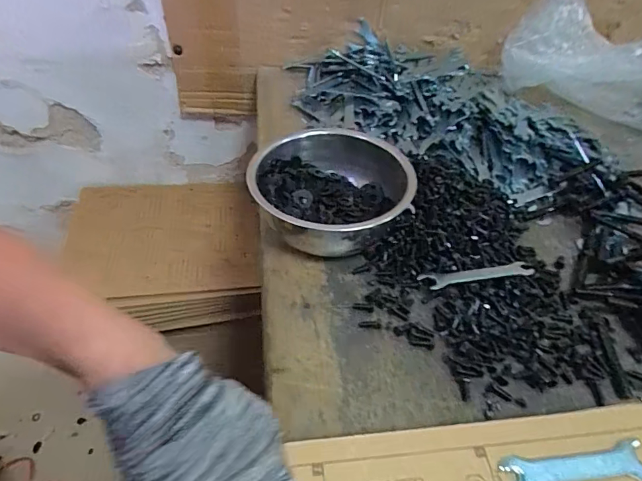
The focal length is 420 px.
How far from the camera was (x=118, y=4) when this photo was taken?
654 millimetres

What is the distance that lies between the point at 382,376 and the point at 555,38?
0.737m

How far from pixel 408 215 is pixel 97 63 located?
625mm

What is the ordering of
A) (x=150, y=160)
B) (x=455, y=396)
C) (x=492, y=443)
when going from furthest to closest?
(x=150, y=160) → (x=455, y=396) → (x=492, y=443)

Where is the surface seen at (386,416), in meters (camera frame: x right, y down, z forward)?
(0.053, 0.142, 0.338)

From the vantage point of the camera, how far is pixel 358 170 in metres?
0.527

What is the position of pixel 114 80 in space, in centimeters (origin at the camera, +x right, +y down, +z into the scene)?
(-37.7, -29.1, 76.5)

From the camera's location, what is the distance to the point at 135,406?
208 mm

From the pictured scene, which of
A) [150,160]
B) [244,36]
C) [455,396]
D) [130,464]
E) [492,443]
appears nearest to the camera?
[130,464]

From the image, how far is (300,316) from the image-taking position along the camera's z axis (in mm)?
399

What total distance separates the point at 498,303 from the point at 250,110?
60.9 centimetres

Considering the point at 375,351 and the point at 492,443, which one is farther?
the point at 375,351

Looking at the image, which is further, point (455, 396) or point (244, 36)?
point (244, 36)

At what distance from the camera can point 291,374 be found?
1.165 feet

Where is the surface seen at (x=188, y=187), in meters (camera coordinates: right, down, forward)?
(-0.294, -0.117, 0.935)

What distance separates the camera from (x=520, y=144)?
59.5 centimetres

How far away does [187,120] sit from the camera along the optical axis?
83.2cm

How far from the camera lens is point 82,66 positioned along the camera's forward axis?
2.438 ft

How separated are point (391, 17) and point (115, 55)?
1.632 feet

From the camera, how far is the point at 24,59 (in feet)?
2.369

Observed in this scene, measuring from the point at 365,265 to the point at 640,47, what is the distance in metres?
0.609

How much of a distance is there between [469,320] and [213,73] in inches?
24.34
